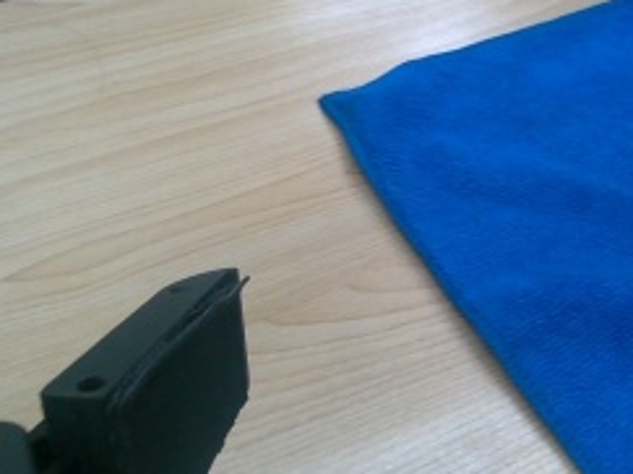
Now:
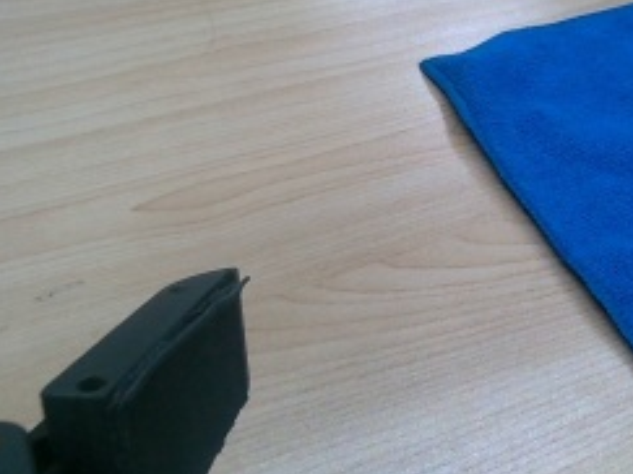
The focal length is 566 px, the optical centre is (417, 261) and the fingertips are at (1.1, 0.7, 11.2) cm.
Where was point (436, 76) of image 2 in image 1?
[334, 113]
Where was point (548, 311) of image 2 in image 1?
[438, 360]
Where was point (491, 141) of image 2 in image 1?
[385, 181]
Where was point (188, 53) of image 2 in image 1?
[75, 104]
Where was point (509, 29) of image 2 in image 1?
[409, 60]
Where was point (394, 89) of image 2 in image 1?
[291, 130]
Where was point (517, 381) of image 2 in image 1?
[402, 440]
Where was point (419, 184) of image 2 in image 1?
[311, 231]
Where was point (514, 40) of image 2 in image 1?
[414, 71]
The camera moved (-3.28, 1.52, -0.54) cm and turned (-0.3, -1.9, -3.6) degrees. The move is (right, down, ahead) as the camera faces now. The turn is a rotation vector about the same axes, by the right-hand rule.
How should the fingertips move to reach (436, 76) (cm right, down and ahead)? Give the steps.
In image 1: (334, 113)
Lens distortion: small
Without the rotation = (334, 113) rotated by (0.3, 1.9, 3.6) degrees = (362, 106)
Parallax in x = 362 - 436 = -74 px
Pixels from centre = 362 - 417 = -55 px
Depth = (focal length * move right - pixels from centre * move ahead) / parallax = (566 * (-3.28) - (-55) * (-0.54)) / (-74) = (-1856.48 - 29.7) / (-74) = -1886.18 / (-74) = 25.5 cm
Right of the camera = (x - centre x) * depth / focal length = (436 - 417) * 25.5 / 566 = 0.9 cm
Down from the camera = (y - centre y) * depth / focal length = (76 - 261) * 25.5 / 566 = -8.3 cm
Offset = (right, down, depth) - fingertips = (0.9, -8.3, 25.5) - (1.1, 0.7, 11.2) = (-0.2, -9.0, 14.3) cm
Would closing now pinch that exact spot? no
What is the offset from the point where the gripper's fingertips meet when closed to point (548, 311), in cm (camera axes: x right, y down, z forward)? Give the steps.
In image 1: (438, 360)
Lens distortion: small
Without the rotation = (438, 360) rotated by (0.3, 1.9, 3.6) degrees = (451, 359)
Parallax in x = 451 - 548 = -97 px
Pixels from centre = 451 - 417 = 34 px
Depth = (focal length * move right - pixels from centre * move ahead) / parallax = (566 * (-3.28) - 34 * (-0.54)) / (-97) = (-1856.48 - (-18.36)) / (-97) = -1838.12 / (-97) = 18.9 cm
Right of the camera = (x - centre x) * depth / focal length = (548 - 417) * 18.9 / 566 = 4.4 cm
Down from the camera = (y - centre y) * depth / focal length = (311 - 261) * 18.9 / 566 = 1.7 cm
Offset = (right, down, depth) - fingertips = (4.4, 1.7, 18.9) - (1.1, 0.7, 11.2) = (3.3, 1.0, 7.7) cm
Would closing now pinch that exact spot? no
